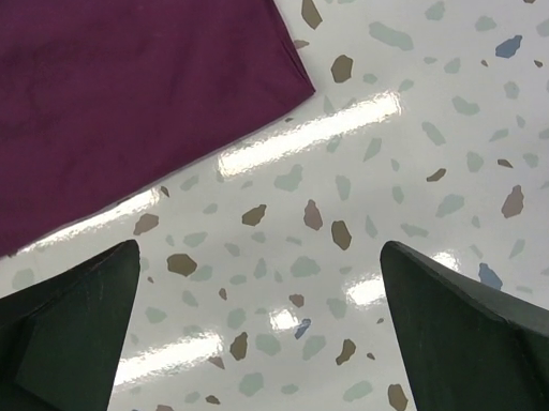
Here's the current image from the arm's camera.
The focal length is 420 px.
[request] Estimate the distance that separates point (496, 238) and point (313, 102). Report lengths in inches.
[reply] Roughly 6.0 inches.
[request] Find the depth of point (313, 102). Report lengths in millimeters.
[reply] 285 millimeters or so.
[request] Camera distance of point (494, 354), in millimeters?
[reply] 79 millimeters or so.
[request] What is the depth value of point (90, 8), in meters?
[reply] Close to 0.288 meters.
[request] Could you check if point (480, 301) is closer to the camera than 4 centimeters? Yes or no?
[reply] no
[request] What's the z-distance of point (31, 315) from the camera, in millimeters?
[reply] Around 82 millimeters.
